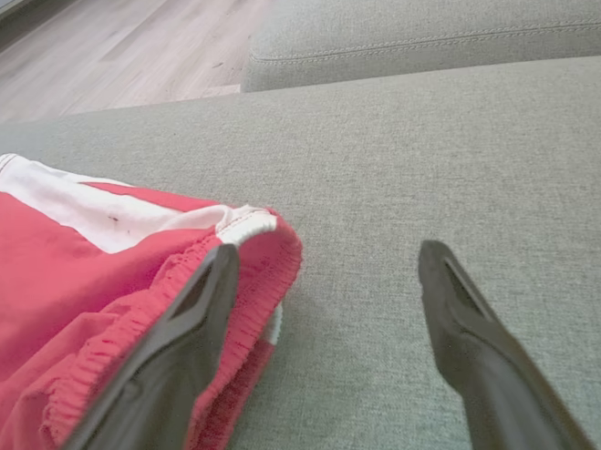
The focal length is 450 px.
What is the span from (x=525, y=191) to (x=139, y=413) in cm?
20.7

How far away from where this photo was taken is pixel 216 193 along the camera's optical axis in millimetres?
276

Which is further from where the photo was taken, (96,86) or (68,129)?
(96,86)

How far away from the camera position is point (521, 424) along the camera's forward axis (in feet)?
0.205

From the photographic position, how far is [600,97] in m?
0.267

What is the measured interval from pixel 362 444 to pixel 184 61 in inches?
60.36

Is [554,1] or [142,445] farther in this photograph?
[554,1]

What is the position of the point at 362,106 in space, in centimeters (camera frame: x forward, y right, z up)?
(32.5, 4.5, 8.7)

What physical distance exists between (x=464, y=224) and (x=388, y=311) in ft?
0.198

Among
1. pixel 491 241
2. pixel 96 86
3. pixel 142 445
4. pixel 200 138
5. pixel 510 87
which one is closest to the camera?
pixel 142 445

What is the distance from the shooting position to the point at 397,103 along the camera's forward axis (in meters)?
0.316

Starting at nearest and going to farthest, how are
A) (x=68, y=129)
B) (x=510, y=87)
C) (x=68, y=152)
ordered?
(x=510, y=87)
(x=68, y=152)
(x=68, y=129)

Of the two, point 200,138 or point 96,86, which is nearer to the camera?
point 200,138

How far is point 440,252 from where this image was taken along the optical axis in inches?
3.90

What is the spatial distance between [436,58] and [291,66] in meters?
0.166

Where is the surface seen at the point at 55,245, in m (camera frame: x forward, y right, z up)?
(0.253, -0.135, -0.011)

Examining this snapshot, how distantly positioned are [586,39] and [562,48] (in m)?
0.024

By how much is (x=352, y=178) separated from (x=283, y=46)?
34.6 cm

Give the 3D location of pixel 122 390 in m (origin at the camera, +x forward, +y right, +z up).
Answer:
(0.070, -0.027, -0.025)

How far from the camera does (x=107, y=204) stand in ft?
0.838

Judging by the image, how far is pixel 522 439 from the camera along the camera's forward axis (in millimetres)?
61

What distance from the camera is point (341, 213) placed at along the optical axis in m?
0.235

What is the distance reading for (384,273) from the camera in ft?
0.663
